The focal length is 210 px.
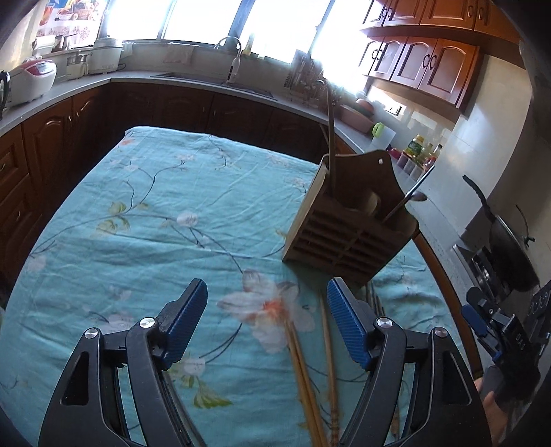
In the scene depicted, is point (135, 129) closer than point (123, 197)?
No

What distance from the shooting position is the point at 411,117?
1.105 metres

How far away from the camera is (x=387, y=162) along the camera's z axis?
245 millimetres

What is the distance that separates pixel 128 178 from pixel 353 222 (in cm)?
35.9

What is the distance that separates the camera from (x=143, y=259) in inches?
8.75

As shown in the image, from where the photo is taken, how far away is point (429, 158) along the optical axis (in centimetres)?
90.4

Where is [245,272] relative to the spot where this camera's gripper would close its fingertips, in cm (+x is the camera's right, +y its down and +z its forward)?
(-2.5, 2.4, 13.2)

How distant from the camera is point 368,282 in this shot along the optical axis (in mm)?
319

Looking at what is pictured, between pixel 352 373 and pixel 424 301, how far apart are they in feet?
0.832

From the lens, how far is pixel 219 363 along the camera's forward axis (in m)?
0.170

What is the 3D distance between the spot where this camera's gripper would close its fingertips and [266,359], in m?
0.117

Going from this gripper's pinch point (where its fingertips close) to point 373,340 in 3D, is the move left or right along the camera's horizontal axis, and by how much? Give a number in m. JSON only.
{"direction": "right", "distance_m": 0.043}

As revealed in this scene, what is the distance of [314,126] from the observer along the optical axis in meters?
1.184

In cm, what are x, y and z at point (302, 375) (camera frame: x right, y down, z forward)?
(3.9, 15.8, 18.2)

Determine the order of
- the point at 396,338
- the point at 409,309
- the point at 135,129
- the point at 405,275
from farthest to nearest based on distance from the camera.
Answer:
the point at 135,129 → the point at 405,275 → the point at 409,309 → the point at 396,338

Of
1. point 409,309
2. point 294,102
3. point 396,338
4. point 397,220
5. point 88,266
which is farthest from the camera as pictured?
point 294,102

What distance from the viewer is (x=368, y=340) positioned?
67 mm

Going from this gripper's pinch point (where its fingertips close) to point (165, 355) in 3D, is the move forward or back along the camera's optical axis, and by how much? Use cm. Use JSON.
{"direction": "back", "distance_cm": 6.9}

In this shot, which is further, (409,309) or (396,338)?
(409,309)

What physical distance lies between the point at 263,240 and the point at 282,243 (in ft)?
0.099

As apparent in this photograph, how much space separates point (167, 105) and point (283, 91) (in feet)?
2.878

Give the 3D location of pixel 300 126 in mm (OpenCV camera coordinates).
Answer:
(216, -607, 1181)

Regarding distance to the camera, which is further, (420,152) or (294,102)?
(294,102)

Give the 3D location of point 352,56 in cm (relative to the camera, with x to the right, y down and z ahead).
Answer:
(78.9, -153.1, 134.1)

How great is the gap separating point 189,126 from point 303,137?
2.297 ft

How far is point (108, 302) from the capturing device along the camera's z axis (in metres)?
0.168

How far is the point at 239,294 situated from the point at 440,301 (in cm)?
45.3
